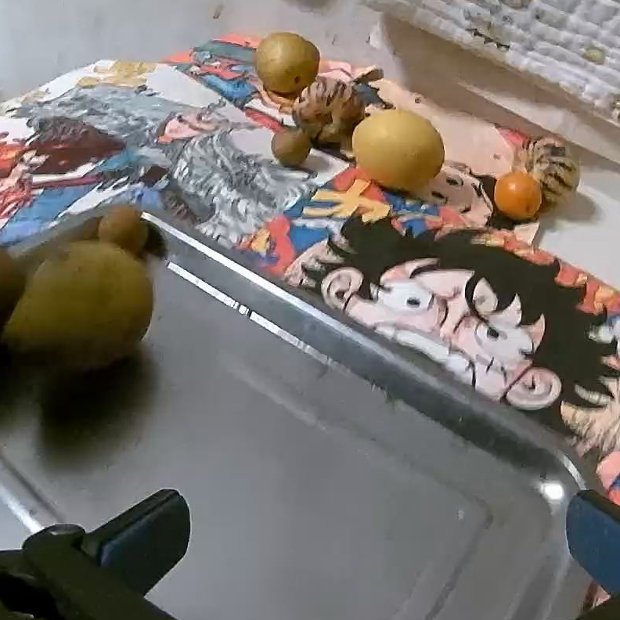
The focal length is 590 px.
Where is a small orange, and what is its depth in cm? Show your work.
Location: (517, 195)
Endpoints: (494, 187), (541, 203)
Size in the image = √((541 - 494)² + (203 - 187)²) = 50 px
Physical size ≈ 3.5 cm
Depth = focal length × physical size / size in the image = 590 × 3.5 / 50 = 41.3 cm
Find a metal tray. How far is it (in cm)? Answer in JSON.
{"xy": [373, 506], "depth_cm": 22.1}
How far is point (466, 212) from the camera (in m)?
0.397
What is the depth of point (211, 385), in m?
0.243
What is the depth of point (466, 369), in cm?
28.5
